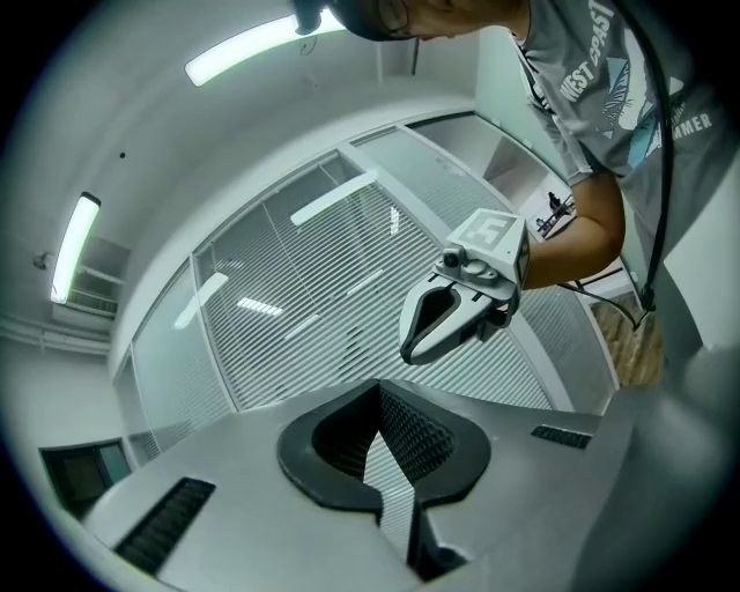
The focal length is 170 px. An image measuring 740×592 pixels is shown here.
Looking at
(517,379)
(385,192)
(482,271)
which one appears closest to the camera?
(482,271)

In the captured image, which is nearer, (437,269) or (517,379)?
(437,269)

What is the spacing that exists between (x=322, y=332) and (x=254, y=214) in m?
0.892

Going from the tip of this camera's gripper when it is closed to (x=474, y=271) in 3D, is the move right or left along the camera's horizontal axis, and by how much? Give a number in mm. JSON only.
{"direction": "right", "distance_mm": 98}

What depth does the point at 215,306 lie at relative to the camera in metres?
0.806

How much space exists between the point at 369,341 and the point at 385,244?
17.70 inches

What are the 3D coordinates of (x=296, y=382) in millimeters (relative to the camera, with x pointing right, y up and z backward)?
(-328, -378, -682)

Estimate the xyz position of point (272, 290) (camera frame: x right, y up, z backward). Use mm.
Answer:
(-492, 24, -796)

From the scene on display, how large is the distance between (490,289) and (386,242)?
27.54 inches

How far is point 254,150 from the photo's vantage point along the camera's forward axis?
110.4 cm

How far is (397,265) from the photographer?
77.2cm

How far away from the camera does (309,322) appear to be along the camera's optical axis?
29.30 inches

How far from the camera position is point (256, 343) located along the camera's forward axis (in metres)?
0.738

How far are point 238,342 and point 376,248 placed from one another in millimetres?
839

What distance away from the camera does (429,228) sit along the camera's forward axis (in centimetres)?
79.8

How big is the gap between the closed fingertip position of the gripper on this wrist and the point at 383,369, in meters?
0.606

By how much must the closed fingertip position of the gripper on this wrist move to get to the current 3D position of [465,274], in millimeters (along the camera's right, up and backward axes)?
(91, 76, -62)

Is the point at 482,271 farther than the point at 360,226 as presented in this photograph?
No

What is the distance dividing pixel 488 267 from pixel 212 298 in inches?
49.35

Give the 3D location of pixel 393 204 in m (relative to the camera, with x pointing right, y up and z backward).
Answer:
(0.115, 0.484, -0.854)

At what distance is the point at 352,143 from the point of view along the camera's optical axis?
1.021 m

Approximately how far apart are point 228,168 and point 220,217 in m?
0.627

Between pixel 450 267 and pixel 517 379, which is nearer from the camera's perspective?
pixel 450 267

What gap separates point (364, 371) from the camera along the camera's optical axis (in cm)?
67.1

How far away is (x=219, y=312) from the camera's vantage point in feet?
2.607

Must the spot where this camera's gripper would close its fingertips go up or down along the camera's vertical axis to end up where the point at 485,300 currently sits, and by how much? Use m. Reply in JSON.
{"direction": "up", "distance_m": 0.049}

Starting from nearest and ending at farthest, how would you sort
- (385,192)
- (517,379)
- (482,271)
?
(482,271) < (517,379) < (385,192)
